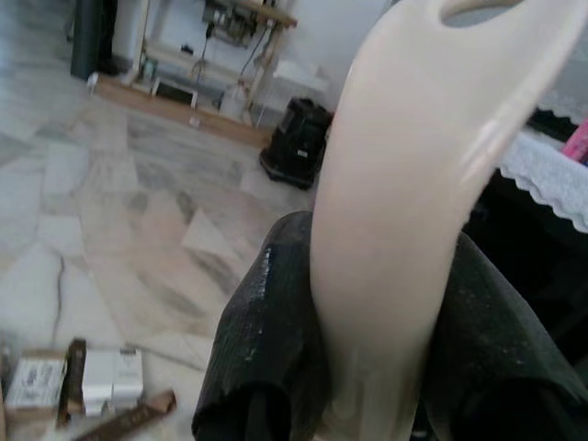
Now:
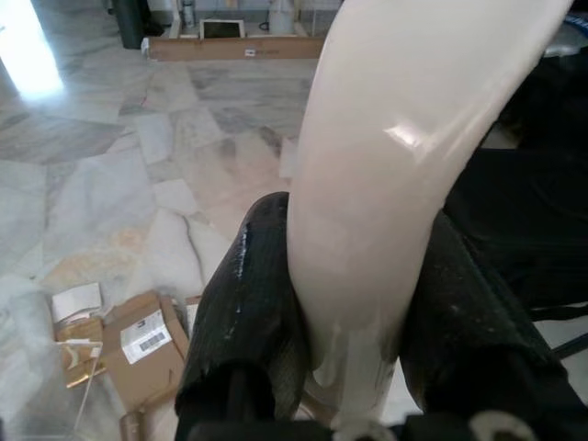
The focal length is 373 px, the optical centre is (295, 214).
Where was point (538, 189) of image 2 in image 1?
hidden
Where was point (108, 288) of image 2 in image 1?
out of view
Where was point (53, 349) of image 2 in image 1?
out of view
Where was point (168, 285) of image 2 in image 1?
[8, 330]
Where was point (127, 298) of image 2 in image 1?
out of view
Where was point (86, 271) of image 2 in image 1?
out of view
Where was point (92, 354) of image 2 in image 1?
out of view
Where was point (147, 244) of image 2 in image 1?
[4, 277]
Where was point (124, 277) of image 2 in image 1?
out of view
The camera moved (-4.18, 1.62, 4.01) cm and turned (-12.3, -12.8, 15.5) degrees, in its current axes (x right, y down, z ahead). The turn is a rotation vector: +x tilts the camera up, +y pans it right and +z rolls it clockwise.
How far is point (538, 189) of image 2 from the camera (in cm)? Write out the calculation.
In image 1: hidden, so can't triangulate
Depth ≈ 88.3 cm
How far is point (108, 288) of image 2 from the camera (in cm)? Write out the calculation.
In image 1: out of view, so can't triangulate
Depth ≈ 91.2 cm
